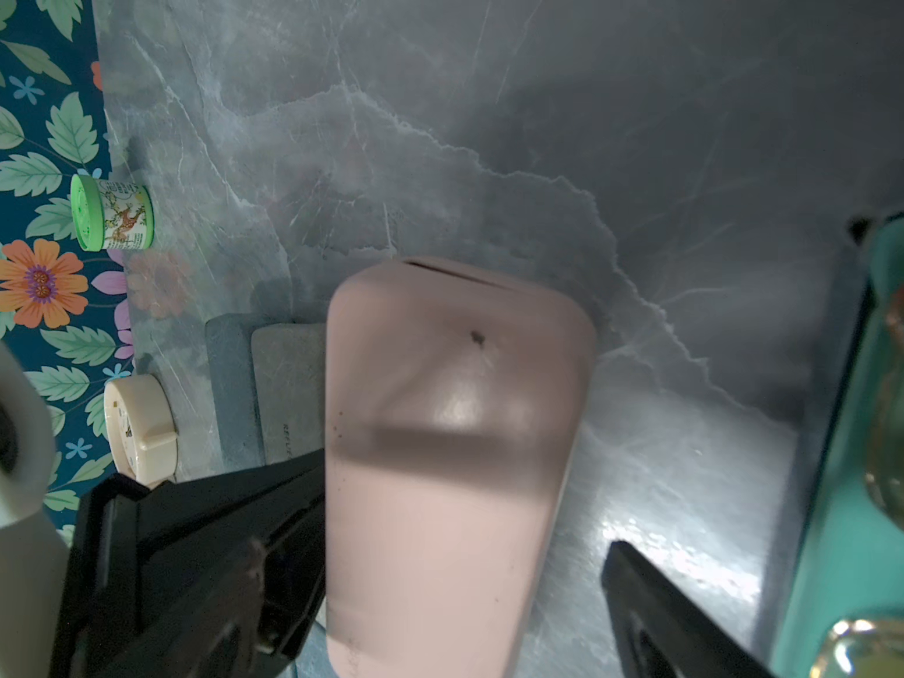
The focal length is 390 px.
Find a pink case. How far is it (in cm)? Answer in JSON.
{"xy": [461, 350], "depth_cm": 8.3}
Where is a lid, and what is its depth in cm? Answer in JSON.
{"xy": [85, 185], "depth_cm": 36.4}
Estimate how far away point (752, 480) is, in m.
0.12
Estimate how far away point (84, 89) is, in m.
0.49
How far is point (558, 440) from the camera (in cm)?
8.2
